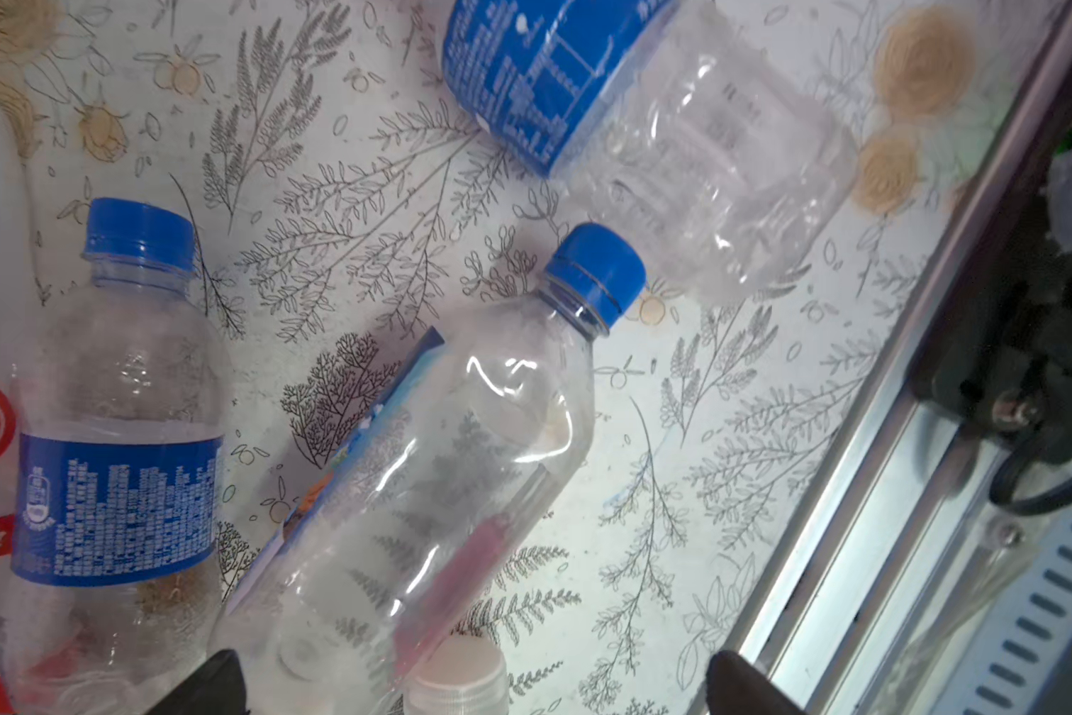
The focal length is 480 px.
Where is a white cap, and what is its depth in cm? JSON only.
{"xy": [459, 682], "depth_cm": 17.5}
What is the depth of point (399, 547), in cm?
14.1
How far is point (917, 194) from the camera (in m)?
0.19
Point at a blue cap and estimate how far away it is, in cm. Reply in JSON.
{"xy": [601, 269], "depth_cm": 14.9}
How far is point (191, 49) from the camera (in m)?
0.18
